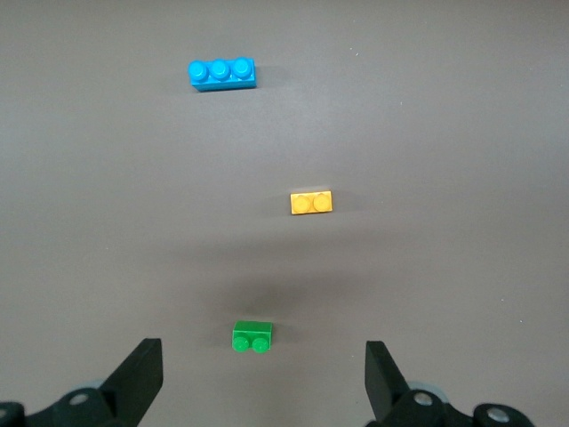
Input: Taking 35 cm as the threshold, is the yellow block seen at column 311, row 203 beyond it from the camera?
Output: yes
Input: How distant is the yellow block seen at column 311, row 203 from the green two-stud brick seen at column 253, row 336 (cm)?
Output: about 23.7 cm
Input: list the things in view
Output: A blue brick, a yellow brick, a green brick and two black gripper fingers on a grey surface.
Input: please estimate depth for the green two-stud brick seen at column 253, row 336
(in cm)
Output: about 56.0 cm
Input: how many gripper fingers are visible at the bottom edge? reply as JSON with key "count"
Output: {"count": 2}
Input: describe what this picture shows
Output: A wrist or gripper camera view of a plain grey surface with a few colourful toy bricks on it and black gripper fingers at the bottom.
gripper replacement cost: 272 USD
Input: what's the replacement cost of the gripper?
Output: The gripper replacement cost is 272 USD.
